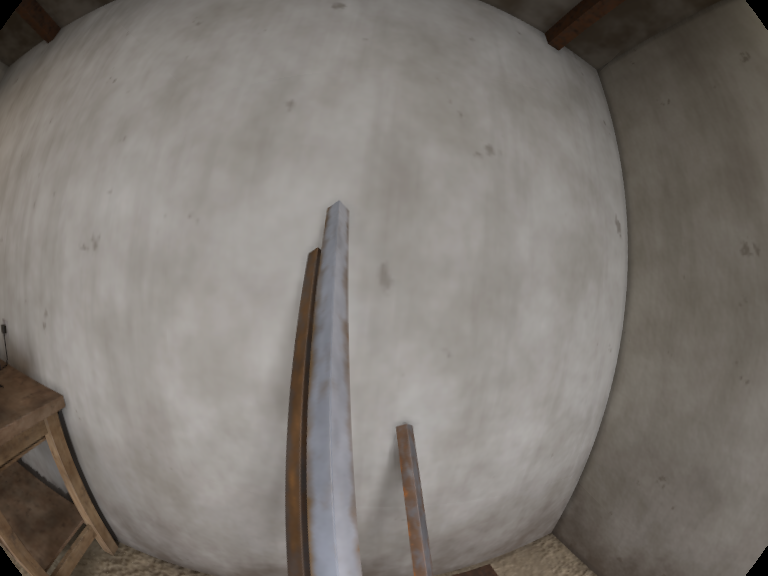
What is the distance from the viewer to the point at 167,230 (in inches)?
22.95

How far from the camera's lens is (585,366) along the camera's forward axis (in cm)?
91.3

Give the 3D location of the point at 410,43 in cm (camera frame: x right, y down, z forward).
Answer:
(9.2, -85.2, 70.4)

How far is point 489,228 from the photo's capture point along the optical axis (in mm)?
779

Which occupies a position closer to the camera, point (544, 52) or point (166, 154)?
point (166, 154)

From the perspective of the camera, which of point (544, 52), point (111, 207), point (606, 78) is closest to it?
point (111, 207)

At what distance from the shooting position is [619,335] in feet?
3.178

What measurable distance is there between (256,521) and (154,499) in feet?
1.383

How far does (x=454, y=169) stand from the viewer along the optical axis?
0.749 meters

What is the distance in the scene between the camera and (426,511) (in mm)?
783

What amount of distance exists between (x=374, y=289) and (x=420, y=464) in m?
0.582

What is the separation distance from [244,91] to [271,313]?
65.7 centimetres

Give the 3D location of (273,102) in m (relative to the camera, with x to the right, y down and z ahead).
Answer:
(-0.315, -0.528, 0.628)

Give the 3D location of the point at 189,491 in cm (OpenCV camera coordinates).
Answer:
(-66.0, 69.0, 59.9)

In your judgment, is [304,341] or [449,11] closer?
[304,341]

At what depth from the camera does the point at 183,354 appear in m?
0.605

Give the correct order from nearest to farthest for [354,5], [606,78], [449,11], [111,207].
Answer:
1. [111,207]
2. [354,5]
3. [449,11]
4. [606,78]

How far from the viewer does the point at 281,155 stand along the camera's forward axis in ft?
2.114

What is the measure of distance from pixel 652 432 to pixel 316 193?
1.588 m

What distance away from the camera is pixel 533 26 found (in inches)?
32.70

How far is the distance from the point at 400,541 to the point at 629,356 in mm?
1274

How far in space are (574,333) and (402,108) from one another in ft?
3.254
